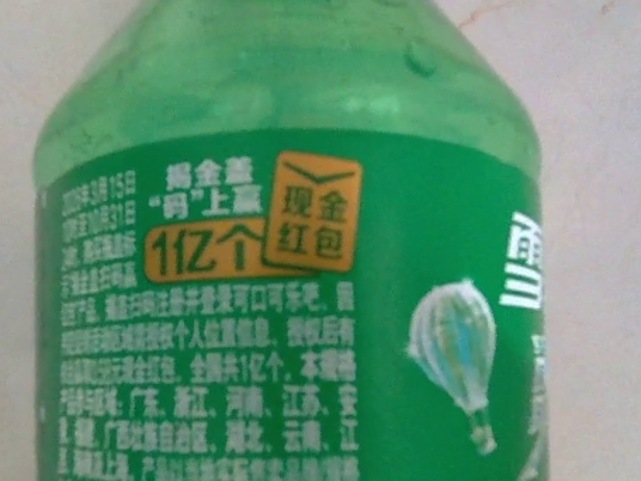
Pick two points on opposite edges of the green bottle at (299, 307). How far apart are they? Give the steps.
Actual span: about 6.1 cm
Opposite edges: (38, 309), (541, 306)
Span in pixels = sqrt((541 - 38)^2 + (309 - 306)^2) = 503 px
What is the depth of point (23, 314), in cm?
10.0
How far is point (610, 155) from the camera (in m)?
0.112
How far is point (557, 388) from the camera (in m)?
0.106
